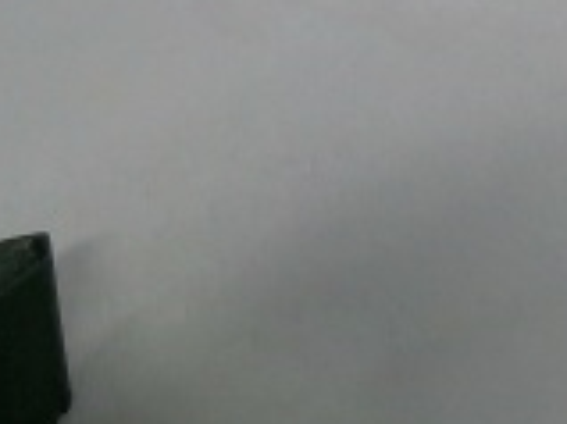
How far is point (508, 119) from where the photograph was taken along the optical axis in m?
0.113

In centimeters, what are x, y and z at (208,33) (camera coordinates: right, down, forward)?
(-1.2, -2.9, 12.6)

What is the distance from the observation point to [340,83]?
0.119 m

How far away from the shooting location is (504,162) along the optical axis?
11.0 centimetres

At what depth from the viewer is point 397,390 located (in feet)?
0.322

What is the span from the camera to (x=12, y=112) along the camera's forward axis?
0.406 feet

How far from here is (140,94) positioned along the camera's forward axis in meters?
0.122

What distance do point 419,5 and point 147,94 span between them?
0.149 feet

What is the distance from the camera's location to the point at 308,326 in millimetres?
103

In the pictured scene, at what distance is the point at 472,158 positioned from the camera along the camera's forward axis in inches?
4.37

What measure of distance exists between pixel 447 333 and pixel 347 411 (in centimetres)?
1.7

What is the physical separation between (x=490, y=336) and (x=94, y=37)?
7.8 cm

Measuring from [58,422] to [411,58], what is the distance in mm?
72

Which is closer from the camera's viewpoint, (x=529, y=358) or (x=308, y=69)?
(x=529, y=358)

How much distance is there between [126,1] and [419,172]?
0.057 metres

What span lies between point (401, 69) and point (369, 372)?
4.8 cm

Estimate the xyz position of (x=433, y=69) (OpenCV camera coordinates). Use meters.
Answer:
(0.023, -0.022, 0.118)

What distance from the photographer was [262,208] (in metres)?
0.112

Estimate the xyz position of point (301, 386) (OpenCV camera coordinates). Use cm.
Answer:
(0.3, 2.2, 10.0)

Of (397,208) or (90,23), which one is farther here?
(90,23)

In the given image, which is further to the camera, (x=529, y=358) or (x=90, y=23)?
(x=90, y=23)
